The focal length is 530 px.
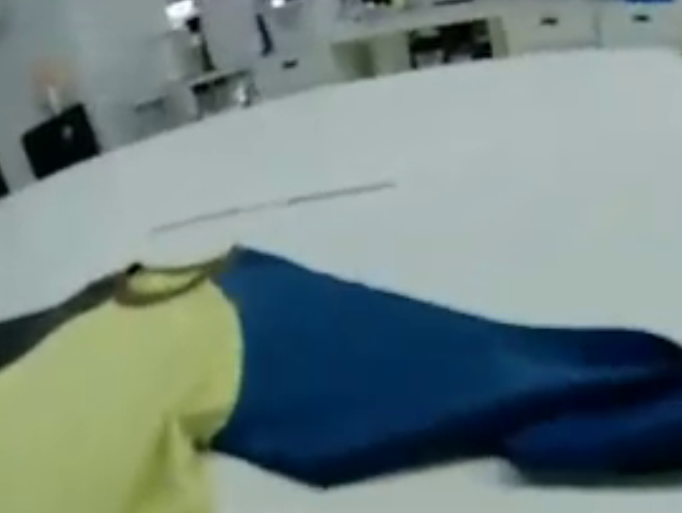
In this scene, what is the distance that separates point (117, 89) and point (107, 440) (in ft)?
9.585

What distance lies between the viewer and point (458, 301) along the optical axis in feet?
1.030

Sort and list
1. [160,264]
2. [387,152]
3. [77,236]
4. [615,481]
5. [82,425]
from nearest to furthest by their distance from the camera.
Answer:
[615,481] < [82,425] < [160,264] < [387,152] < [77,236]

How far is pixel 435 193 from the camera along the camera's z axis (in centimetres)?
46.7

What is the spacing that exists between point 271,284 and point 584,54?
0.847m

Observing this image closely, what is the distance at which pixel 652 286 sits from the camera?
10.73 inches

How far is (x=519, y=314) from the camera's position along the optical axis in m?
0.286

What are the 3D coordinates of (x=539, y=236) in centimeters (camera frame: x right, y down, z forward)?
(13.9, -1.6, 35.6)

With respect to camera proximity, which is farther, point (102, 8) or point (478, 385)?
point (102, 8)

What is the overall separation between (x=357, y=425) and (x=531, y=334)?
0.101 m

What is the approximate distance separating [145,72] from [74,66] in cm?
40.7

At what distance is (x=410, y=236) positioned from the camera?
40.6 cm

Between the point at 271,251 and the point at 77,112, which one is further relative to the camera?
the point at 77,112

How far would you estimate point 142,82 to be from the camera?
107.99 inches

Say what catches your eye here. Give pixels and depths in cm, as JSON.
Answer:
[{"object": "blue sleeve", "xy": [460, 387], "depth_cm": 23.7}]

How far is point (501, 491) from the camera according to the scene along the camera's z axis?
0.190 metres

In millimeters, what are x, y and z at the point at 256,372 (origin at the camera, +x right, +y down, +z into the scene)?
(-50, 66, 300)

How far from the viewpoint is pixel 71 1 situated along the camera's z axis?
2408mm
